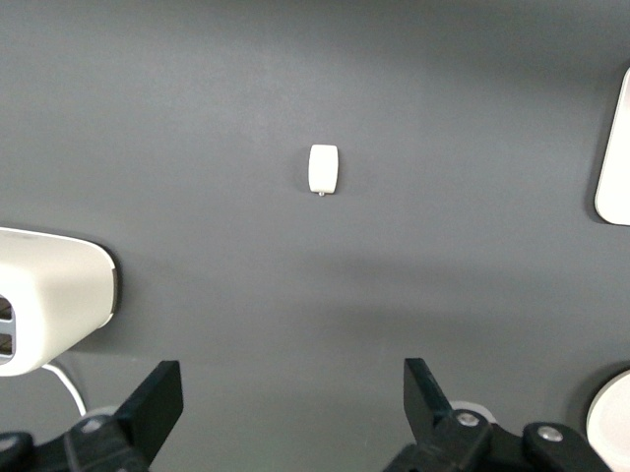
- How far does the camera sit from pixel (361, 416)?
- Somewhere near 599mm.
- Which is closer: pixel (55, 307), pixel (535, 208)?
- Going with pixel (55, 307).
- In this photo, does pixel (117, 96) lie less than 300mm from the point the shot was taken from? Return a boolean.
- False
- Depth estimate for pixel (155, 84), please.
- Looks like 509mm.
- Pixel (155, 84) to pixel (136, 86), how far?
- It comes to 26mm.
